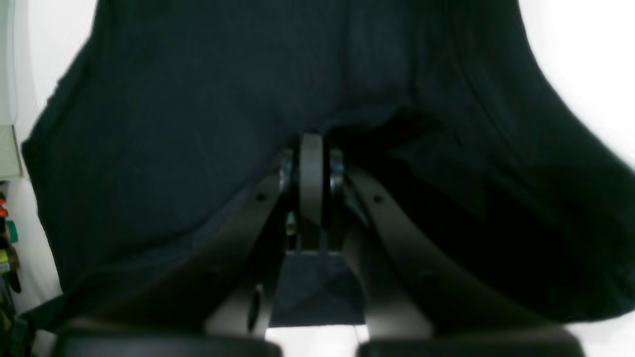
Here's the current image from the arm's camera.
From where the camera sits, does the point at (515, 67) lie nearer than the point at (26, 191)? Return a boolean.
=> True
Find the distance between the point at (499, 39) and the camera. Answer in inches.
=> About 4.5 in
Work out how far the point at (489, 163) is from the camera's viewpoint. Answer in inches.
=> About 4.8 in
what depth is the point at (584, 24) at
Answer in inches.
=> About 4.3 in
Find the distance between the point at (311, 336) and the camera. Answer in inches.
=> About 7.3 in
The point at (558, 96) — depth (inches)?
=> About 4.4 in
